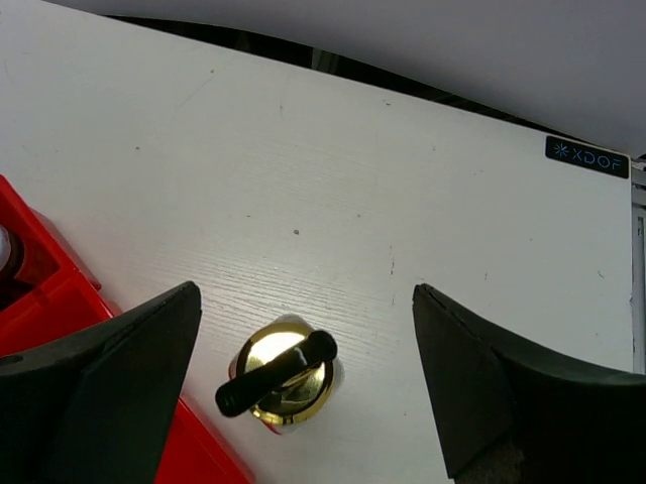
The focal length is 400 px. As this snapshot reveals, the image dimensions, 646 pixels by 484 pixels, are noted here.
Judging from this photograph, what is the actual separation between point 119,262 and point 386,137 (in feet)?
1.09

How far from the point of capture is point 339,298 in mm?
418

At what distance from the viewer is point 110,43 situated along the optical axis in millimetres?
489

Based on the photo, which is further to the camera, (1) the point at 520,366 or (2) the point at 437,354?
(2) the point at 437,354

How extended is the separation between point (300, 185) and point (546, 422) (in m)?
0.41

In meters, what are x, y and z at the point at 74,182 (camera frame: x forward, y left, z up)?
(0.432, 0.275, 0.073)

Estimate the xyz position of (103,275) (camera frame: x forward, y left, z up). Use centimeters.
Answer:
(40.6, 22.7, -2.9)

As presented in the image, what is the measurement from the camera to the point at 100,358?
3.24 inches

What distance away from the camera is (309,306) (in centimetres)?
41.4

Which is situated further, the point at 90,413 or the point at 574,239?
the point at 574,239

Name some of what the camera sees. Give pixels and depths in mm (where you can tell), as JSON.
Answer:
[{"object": "gold-spouted bottle", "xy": [286, 383]}, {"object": "red bin", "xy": [71, 297], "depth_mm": 328}]

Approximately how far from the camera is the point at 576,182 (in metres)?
0.48

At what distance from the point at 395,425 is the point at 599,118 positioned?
1.427ft

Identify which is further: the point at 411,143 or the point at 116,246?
the point at 411,143

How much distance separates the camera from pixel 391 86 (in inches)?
20.57

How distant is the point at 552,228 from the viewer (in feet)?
1.52

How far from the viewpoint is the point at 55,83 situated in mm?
466
